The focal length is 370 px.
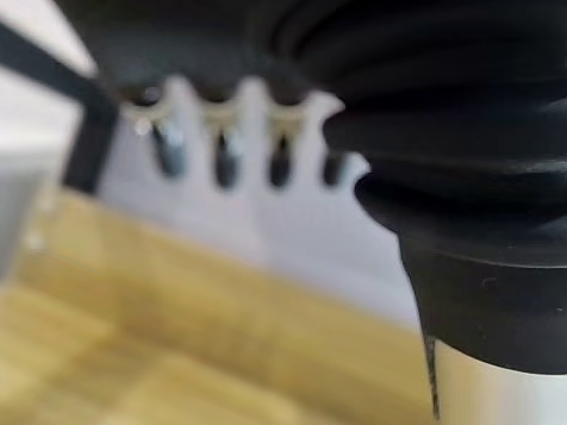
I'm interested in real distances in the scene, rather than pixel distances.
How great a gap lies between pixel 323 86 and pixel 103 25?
0.166 feet

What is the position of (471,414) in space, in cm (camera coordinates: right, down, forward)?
(4.6, 4.9, 8.9)

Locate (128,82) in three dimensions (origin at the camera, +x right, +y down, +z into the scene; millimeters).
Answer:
(-42, -35, 104)

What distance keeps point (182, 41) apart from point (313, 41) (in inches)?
1.26

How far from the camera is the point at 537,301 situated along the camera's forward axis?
0.239 feet

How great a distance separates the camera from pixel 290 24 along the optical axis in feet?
0.23

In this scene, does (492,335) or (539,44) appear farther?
(492,335)

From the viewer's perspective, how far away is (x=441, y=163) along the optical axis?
0.06m

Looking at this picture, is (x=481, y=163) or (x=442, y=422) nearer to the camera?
(x=481, y=163)

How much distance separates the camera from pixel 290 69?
0.08m

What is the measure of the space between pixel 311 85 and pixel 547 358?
74 mm

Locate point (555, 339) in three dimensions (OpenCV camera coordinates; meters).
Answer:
(0.054, 0.025, 0.074)

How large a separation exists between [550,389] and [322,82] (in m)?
0.08

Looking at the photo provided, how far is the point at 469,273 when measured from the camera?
0.252ft

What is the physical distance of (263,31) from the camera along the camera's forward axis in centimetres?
7.4

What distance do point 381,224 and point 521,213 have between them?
25 millimetres

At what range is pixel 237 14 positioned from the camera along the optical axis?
75 mm

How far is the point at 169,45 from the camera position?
0.09m

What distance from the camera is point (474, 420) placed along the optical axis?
0.09 m

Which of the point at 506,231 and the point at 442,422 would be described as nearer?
the point at 506,231
